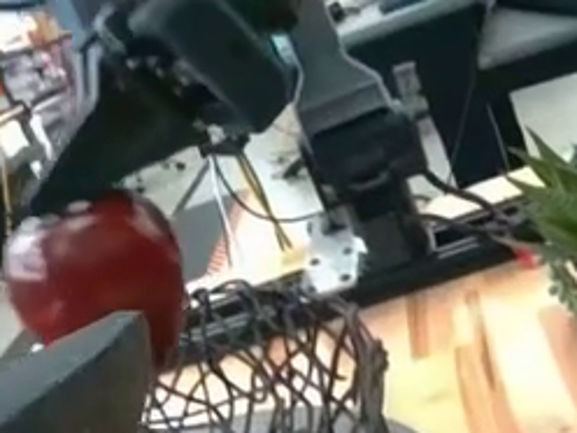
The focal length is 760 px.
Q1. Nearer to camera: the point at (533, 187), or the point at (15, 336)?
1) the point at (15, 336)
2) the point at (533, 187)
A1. 2)

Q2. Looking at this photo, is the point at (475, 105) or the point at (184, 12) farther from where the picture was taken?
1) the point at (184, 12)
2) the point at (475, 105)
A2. 2)

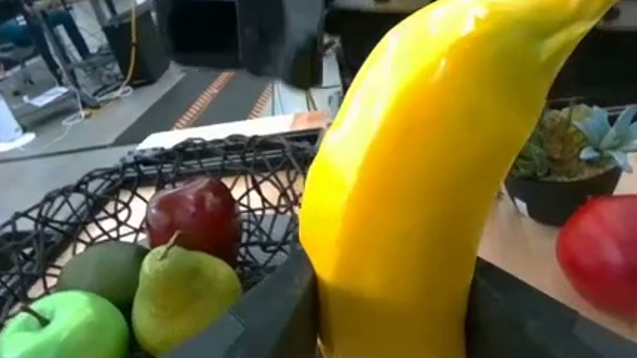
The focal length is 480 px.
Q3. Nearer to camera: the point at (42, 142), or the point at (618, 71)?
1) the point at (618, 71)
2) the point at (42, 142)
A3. 1)

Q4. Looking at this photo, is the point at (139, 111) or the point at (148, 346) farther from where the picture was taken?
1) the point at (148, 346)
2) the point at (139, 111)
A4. 2)

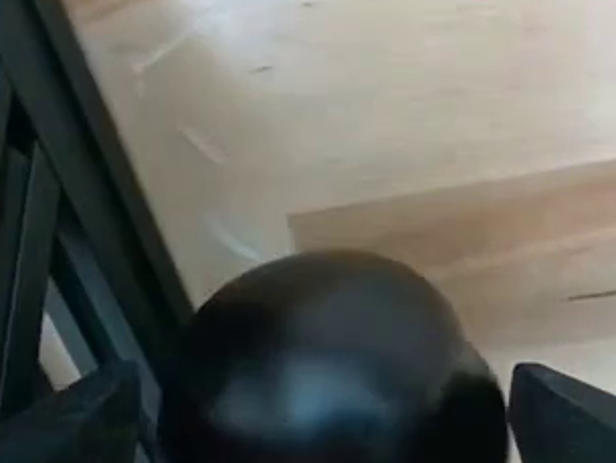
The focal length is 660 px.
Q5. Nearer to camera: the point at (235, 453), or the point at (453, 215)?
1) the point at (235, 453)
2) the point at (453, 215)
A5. 1)

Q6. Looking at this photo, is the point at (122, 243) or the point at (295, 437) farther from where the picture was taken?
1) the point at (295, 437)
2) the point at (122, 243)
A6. 2)

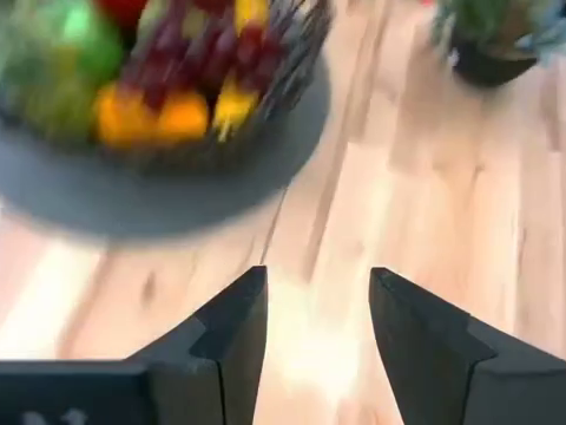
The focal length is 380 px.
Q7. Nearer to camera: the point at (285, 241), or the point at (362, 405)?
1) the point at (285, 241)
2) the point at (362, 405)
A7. 2)

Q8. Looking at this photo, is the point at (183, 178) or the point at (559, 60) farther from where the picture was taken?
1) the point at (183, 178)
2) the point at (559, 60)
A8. 2)

